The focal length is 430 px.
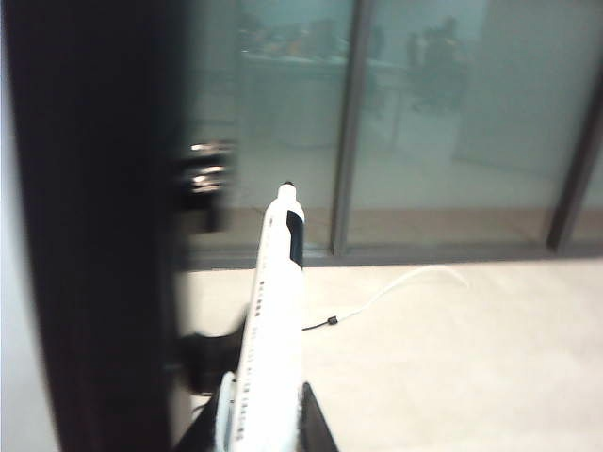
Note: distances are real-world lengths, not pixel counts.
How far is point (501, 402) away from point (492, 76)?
3.712 ft

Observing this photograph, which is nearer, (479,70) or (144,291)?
(144,291)

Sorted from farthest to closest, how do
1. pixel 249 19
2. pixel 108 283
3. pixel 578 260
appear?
1. pixel 578 260
2. pixel 249 19
3. pixel 108 283

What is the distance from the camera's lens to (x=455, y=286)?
1.774m

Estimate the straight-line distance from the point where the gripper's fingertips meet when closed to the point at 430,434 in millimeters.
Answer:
1226

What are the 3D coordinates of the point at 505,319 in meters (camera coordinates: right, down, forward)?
(0.736, 0.353, 1.597)

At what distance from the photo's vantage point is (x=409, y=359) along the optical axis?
138.9 centimetres

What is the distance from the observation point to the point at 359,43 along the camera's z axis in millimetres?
1478

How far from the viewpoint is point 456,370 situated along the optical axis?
1360 mm

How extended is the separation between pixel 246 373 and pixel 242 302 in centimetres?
151.5

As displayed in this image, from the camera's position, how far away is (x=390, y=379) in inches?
51.72

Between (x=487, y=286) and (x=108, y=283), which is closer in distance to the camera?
(x=108, y=283)

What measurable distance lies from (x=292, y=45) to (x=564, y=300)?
1.447m

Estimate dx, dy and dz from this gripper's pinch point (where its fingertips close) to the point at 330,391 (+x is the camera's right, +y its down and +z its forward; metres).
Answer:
(0.077, 0.452, 1.166)

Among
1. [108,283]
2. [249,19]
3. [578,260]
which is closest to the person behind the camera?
[108,283]

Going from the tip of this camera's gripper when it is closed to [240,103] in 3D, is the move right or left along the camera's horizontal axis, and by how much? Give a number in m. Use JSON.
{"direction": "left", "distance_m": 0.230}

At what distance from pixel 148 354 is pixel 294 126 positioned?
5.114 ft

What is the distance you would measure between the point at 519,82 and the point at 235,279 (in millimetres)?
1325

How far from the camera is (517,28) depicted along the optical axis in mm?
1535

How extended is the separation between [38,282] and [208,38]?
151.1 cm

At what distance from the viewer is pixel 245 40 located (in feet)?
4.785

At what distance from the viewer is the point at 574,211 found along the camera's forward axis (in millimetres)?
1867

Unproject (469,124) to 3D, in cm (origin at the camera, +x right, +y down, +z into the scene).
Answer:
(63.4, -38.9, 167.6)

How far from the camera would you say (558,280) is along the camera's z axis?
187.0 centimetres

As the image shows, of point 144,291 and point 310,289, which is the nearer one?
point 144,291

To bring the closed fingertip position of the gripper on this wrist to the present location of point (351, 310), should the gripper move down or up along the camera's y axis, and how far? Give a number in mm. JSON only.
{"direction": "down", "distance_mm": 282}

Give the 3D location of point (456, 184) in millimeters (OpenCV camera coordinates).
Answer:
(621, -169, 1783)
